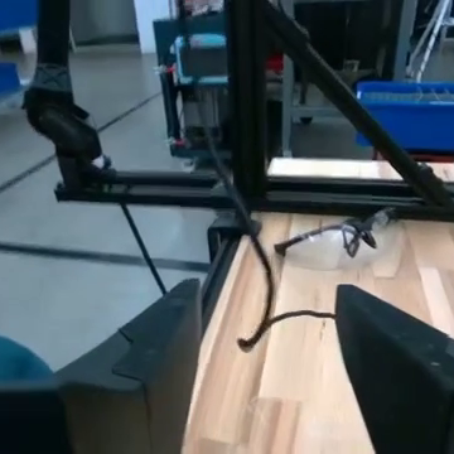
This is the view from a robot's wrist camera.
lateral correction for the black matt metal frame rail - right 21 cm
